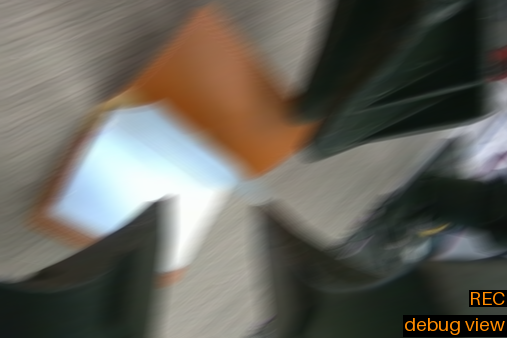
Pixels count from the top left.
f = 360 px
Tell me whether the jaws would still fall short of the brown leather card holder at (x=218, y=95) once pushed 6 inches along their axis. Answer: nope
